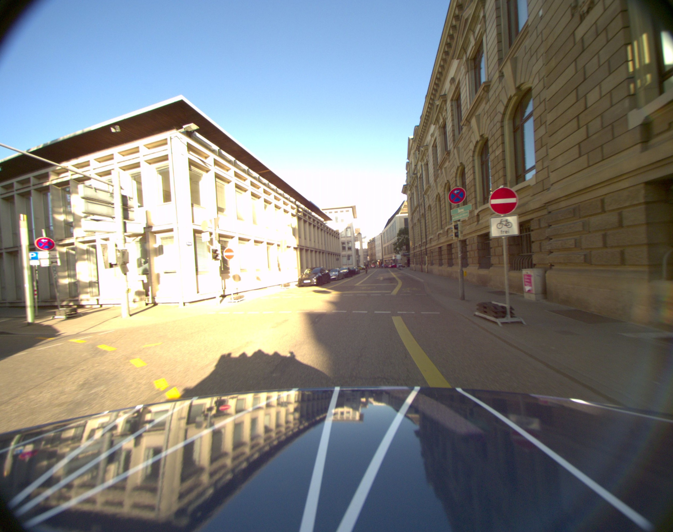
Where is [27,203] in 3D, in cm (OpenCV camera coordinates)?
(-2095, -440, 1596)

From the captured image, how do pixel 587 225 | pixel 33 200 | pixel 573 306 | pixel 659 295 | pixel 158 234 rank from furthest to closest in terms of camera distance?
pixel 33 200 → pixel 158 234 → pixel 573 306 → pixel 587 225 → pixel 659 295

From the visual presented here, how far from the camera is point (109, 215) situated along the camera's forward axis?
9504 mm

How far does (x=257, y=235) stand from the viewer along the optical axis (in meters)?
19.1

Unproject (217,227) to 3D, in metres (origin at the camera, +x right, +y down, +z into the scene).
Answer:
(-7.36, -2.53, 14.51)

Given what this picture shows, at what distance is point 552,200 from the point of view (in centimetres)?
659

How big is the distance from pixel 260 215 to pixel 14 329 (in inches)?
546

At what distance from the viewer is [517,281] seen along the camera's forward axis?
352 inches

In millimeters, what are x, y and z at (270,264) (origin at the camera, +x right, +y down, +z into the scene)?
(-6141, -343, 21498)

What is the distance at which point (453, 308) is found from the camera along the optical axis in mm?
7880

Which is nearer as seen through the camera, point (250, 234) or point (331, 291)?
point (331, 291)

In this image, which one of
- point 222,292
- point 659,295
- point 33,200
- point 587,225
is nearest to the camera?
point 659,295

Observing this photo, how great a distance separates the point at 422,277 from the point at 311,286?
10590 mm

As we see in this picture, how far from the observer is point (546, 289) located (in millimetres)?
7186

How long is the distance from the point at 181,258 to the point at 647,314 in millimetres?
15341

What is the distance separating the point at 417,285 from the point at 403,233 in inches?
2181

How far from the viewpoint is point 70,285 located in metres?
14.9

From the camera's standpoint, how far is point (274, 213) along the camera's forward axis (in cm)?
2151

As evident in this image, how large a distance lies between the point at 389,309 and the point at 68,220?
810 inches

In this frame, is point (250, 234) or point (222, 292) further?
point (250, 234)

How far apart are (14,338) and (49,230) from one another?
37.7 feet

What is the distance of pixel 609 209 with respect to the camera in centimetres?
507

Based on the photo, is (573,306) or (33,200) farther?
(33,200)
